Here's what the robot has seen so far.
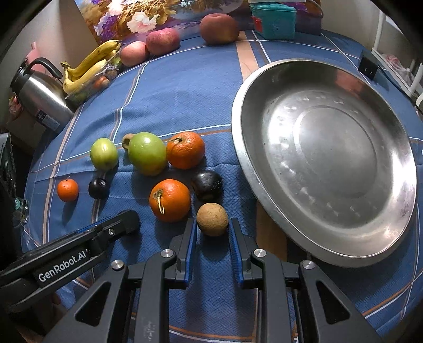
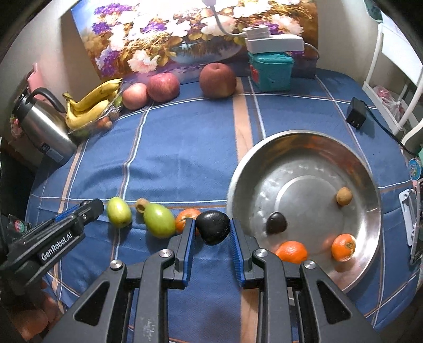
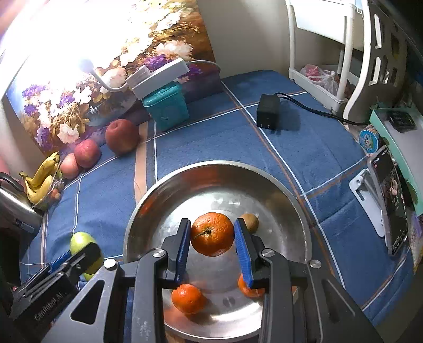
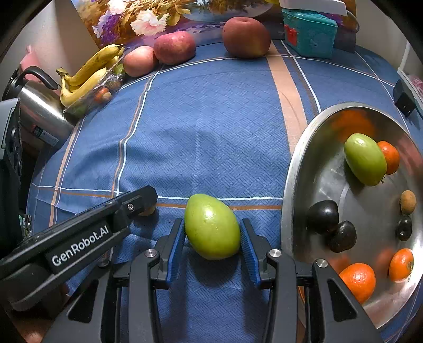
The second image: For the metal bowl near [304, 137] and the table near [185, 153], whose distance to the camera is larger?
table
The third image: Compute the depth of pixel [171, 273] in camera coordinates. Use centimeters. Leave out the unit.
6.6
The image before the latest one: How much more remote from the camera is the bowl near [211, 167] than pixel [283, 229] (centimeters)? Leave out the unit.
4.0
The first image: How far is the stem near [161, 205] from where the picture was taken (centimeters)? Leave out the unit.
11.9
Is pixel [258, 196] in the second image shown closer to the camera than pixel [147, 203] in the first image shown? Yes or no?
No.
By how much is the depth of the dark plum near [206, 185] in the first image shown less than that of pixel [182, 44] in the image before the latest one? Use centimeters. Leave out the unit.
12.4
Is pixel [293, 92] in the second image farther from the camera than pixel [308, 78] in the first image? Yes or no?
Yes.
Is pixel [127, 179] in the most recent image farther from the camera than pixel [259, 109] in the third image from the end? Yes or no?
No.
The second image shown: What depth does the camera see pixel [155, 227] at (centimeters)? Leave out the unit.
18.3
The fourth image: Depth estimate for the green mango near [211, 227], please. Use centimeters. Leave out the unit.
10.0
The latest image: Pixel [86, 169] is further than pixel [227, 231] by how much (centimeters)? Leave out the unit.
10.4
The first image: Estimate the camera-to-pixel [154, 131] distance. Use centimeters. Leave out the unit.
18.3
